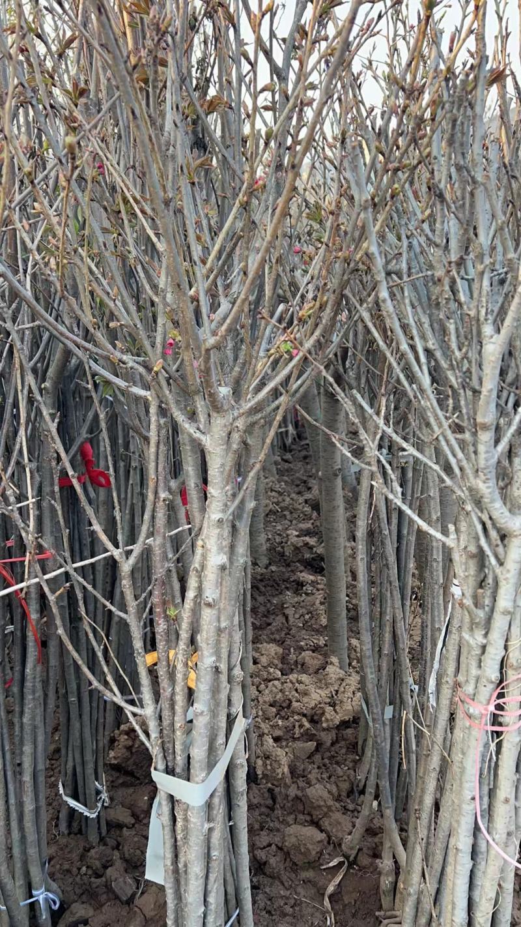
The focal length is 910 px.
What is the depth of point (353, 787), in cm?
208.7
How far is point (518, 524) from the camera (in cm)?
126.1
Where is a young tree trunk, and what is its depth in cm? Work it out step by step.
Position in the image: (334, 527)
Edges: (325, 388), (342, 668)
Apparent span = √((342 - 325)² + (668 - 388)²) = 281 px
Physical span ≈ 75.0 cm
Distance = focal length · physical span / apparent span = 910 · 75.0 / 281 = 242.9 cm
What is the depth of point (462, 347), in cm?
130.4
